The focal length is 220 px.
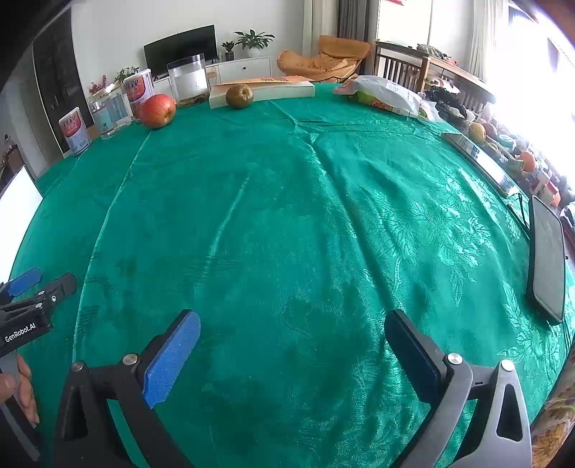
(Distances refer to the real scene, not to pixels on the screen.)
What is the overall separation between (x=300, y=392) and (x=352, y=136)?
0.282 meters

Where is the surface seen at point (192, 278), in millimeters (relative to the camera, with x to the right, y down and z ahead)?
(-67, 21, 140)

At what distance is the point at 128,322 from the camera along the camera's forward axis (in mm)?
118

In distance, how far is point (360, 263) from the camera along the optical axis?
0.146 m

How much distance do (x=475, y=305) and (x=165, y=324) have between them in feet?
0.730

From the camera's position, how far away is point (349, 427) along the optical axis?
0.086m

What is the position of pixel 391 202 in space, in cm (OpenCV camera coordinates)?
(9.0, -4.0, 18.1)

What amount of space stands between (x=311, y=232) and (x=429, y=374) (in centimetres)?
12.2

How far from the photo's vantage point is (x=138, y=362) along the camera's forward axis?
2.39 inches

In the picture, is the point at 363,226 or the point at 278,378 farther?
the point at 363,226

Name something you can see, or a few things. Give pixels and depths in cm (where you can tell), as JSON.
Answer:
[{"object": "brownish-green round fruit", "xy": [238, 95], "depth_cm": 30.3}, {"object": "green tablecloth", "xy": [287, 216], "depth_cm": 17.2}, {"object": "snack bag", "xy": [381, 95], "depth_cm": 31.4}, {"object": "red apple", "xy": [157, 110], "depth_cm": 27.3}, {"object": "dark phone", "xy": [546, 255]}, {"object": "white book", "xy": [272, 92], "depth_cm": 34.6}]

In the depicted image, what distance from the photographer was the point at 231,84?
0.362 meters

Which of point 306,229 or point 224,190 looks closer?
point 306,229

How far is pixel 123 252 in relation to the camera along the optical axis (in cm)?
15.2

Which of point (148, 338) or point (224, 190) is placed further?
point (224, 190)

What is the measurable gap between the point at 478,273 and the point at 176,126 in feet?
1.492

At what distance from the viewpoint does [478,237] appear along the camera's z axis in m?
0.160

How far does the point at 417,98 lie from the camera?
1.043 ft
